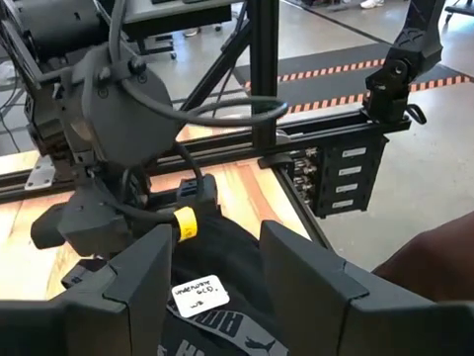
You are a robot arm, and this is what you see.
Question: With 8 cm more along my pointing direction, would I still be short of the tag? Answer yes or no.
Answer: yes

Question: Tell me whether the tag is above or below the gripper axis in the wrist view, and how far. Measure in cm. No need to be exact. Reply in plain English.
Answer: Move 17 cm down.

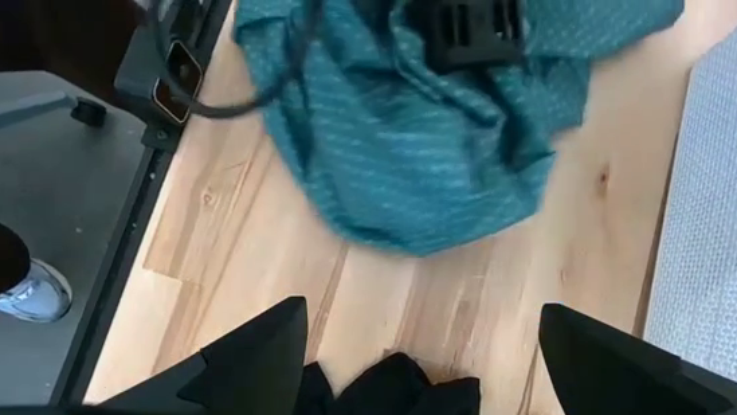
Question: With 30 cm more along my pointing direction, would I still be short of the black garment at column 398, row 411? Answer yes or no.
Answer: no

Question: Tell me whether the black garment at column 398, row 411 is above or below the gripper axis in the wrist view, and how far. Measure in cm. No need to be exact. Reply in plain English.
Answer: Move 15 cm down.

